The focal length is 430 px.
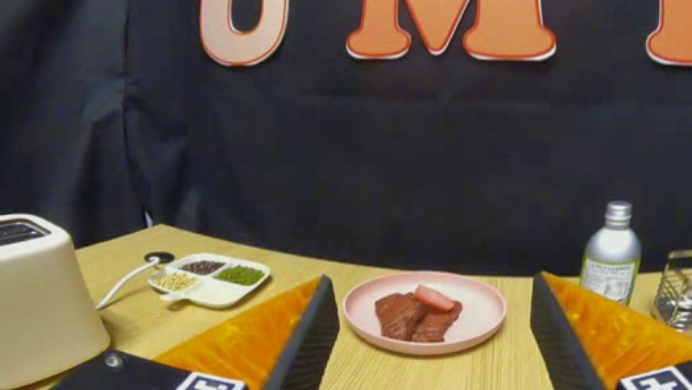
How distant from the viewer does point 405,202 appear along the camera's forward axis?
2.669 feet

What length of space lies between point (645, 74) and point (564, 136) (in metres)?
0.183

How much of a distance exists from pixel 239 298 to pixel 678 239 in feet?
2.322

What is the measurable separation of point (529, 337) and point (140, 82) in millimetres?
1170

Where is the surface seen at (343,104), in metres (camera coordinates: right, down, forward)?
(-0.008, -0.198, 0.819)

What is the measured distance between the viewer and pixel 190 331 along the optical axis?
497 millimetres

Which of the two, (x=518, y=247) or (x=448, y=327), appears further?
(x=518, y=247)

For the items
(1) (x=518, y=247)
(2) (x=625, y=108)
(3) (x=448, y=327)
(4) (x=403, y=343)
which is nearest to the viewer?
(4) (x=403, y=343)

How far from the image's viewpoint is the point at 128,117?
1.132 metres

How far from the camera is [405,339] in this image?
1.487 ft

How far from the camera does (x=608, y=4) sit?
53.8 cm

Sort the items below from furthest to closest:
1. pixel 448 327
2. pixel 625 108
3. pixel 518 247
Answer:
1. pixel 518 247
2. pixel 625 108
3. pixel 448 327

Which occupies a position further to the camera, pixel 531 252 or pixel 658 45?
pixel 531 252

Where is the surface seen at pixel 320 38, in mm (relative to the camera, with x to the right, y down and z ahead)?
(-59, -348, 804)

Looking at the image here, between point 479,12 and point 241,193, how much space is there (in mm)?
700

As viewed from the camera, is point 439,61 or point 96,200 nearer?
point 439,61

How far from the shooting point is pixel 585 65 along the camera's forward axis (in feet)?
1.927

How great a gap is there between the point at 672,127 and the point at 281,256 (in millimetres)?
717

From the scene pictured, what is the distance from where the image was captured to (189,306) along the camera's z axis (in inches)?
21.96

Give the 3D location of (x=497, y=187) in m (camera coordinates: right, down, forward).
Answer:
(0.260, -0.009, 0.720)

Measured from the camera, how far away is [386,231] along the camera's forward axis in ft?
2.793

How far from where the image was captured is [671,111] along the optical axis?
540mm

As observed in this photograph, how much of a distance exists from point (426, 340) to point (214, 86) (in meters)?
0.811
